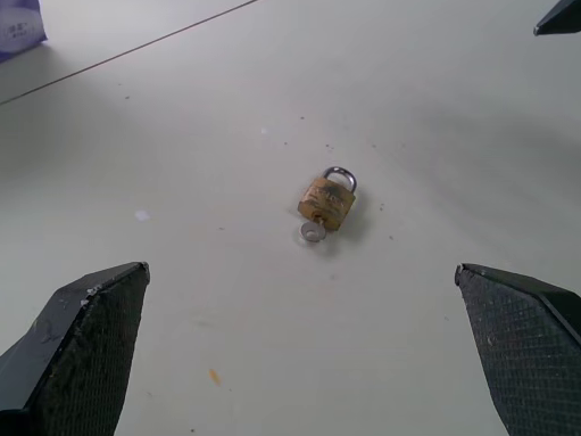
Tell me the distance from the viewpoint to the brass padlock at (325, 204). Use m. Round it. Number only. 0.23
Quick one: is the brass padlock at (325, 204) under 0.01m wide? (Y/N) N.
